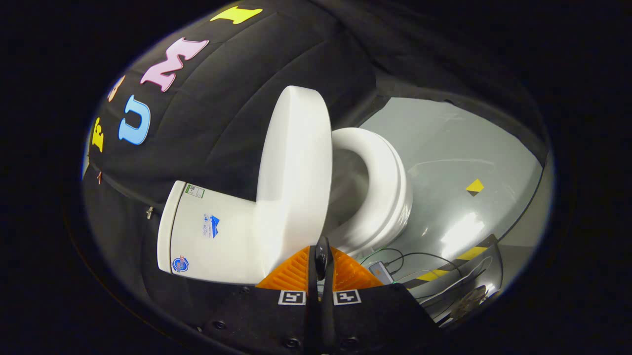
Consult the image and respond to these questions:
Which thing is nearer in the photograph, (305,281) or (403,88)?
(305,281)

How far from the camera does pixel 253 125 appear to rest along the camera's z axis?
2.255 ft

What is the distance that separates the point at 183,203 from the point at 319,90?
780mm

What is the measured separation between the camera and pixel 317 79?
609 mm

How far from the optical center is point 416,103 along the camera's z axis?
0.631 metres

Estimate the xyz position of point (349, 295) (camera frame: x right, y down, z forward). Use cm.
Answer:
(1.5, 6.7, 6.4)

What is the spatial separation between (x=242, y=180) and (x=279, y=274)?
94.8 cm

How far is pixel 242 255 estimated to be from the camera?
0.371m

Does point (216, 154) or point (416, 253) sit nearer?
point (416, 253)

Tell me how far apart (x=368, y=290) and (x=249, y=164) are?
91.9 cm

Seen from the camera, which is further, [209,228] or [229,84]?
[229,84]

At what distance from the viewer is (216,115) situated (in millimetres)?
562

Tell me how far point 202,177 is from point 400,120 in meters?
1.150

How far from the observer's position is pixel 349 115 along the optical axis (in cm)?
84.7

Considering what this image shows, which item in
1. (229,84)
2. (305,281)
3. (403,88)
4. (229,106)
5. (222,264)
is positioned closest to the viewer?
(305,281)

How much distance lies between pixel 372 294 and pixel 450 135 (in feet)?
2.435

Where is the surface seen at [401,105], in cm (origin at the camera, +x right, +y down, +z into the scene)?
(44.1, -49.3, 69.9)

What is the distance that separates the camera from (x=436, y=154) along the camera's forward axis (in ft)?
1.678

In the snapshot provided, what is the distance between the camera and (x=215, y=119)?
574 millimetres

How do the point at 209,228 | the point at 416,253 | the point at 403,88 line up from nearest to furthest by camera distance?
1. the point at 209,228
2. the point at 416,253
3. the point at 403,88

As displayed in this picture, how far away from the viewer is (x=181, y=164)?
0.648 m

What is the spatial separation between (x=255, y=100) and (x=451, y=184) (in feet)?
2.899

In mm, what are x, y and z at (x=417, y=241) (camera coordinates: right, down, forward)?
(336, 227, 448)
